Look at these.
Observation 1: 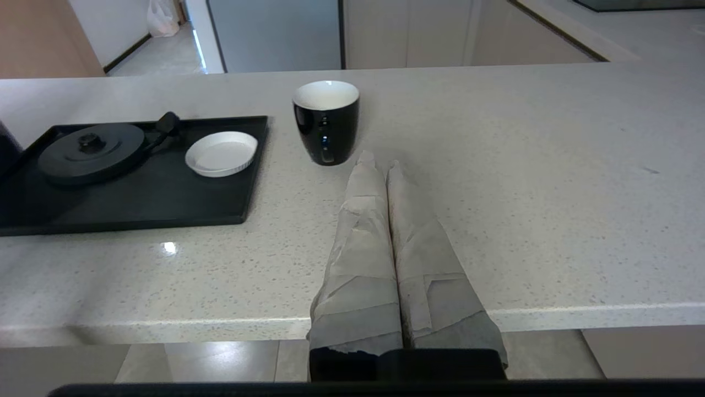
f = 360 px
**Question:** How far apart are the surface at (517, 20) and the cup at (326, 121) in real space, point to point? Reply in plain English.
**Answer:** Best guess: 123.4 cm.

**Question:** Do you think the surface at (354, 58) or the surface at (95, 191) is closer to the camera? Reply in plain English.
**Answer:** The surface at (95, 191) sits closer.

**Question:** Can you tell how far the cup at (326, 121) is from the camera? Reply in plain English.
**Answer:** Depth: 44.7 cm.

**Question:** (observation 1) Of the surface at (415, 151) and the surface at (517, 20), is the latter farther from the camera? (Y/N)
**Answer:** Y

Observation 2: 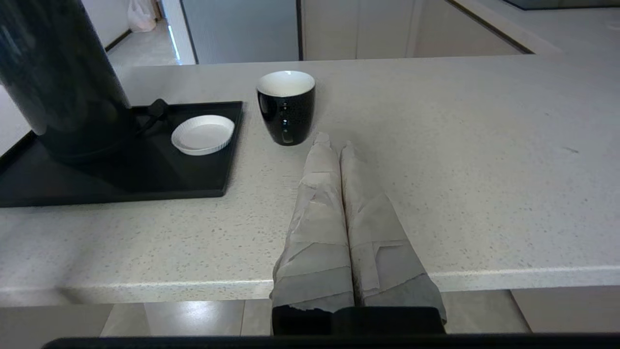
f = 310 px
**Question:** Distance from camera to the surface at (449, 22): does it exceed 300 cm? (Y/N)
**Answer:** N

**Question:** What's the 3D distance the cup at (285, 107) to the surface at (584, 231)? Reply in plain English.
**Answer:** Just about 41.8 cm.

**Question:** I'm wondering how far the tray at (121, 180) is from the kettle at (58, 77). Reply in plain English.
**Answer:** About 15.9 cm, straight-line.

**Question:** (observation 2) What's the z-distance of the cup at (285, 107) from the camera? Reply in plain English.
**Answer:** Looks like 44.3 cm.

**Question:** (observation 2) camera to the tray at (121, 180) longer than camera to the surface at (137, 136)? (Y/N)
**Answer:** N

